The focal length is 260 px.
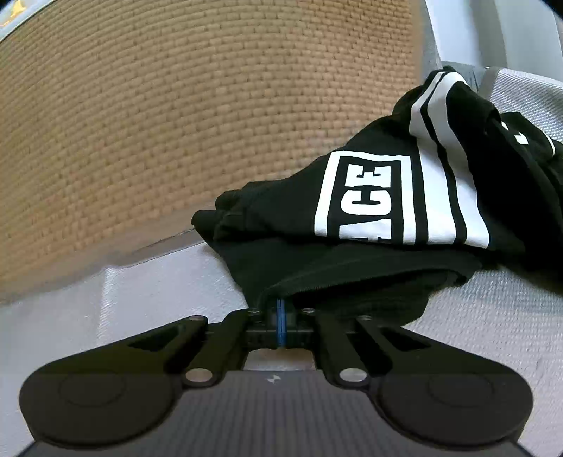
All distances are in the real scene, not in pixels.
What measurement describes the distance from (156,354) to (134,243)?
257 millimetres

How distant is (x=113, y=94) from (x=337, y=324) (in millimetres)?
337

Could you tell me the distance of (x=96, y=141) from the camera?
9.83 inches

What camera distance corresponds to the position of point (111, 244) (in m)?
0.282

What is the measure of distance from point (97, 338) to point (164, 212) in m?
0.164

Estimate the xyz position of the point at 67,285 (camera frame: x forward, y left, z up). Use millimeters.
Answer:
(247, 257, -51)

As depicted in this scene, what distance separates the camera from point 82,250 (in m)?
0.273

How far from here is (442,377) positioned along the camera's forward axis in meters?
0.055

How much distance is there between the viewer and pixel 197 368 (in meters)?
0.065

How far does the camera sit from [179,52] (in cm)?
23.9

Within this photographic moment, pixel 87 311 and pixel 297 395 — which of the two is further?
pixel 87 311

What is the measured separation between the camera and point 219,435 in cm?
4.3

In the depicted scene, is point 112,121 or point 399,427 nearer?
point 399,427

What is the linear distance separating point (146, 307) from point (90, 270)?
0.452ft

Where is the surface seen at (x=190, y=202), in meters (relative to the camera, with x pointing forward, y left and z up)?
(0.293, 0.102, 0.047)

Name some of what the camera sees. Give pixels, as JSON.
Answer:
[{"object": "crumpled black white-striped garment", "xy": [369, 197]}]

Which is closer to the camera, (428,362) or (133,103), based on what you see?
(428,362)

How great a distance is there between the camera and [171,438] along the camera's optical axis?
4.0 cm
